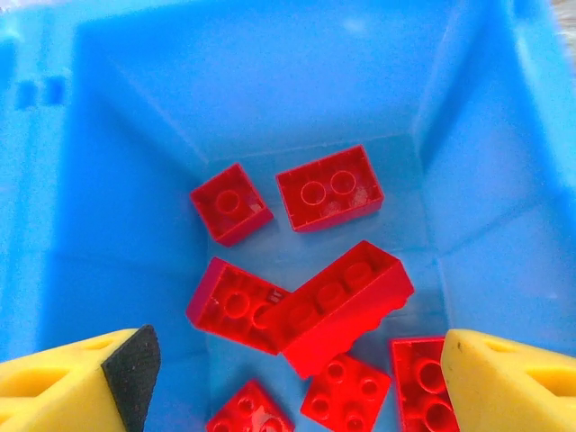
If a vertical line is drawn on the image halfway between the red rectangular plastic brick near (330, 191) and the red lego near (232, 211), is the red rectangular plastic brick near (330, 191) to its right or left?
1: right
2: left
1: right

Turn the picture a quarter turn clockwise: would the red rectangular plastic brick near (330, 191) be below or above the red lego near (232, 211)?
1: below
2: above
1: below

